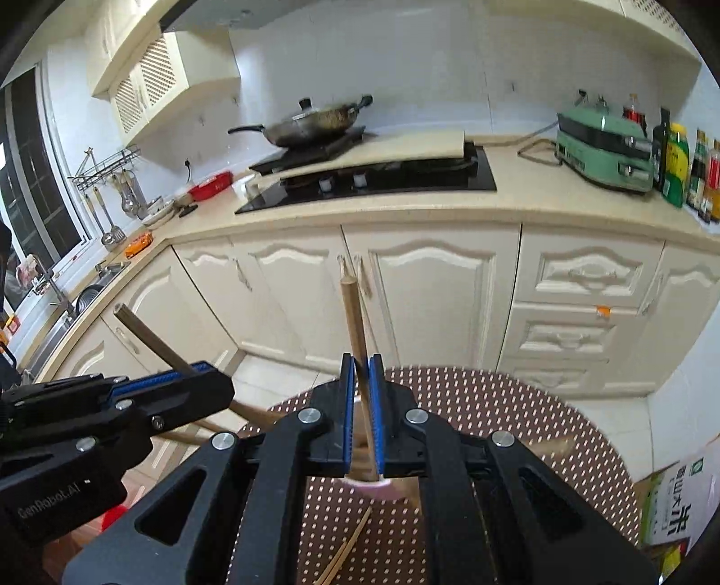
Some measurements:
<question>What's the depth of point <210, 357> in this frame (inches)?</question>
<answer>It's roughly 46.5 inches from the lens.</answer>
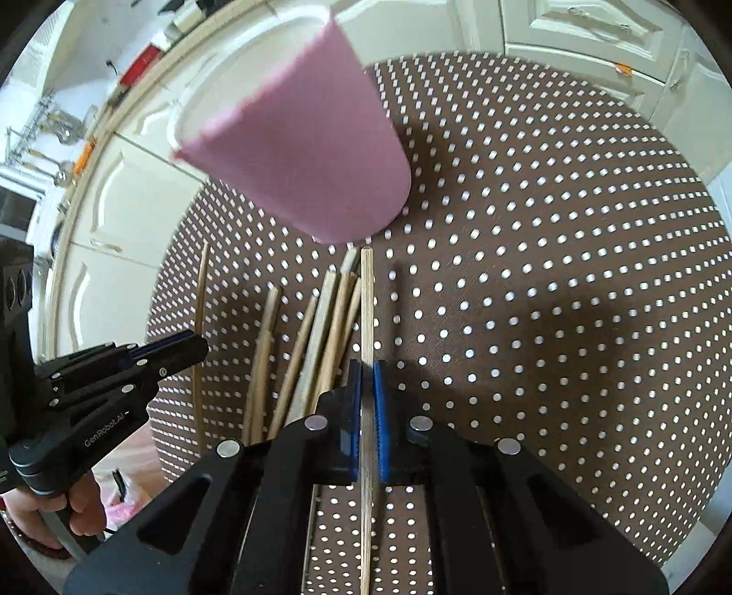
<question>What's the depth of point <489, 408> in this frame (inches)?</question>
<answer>It's roughly 4.9 inches from the lens.</answer>
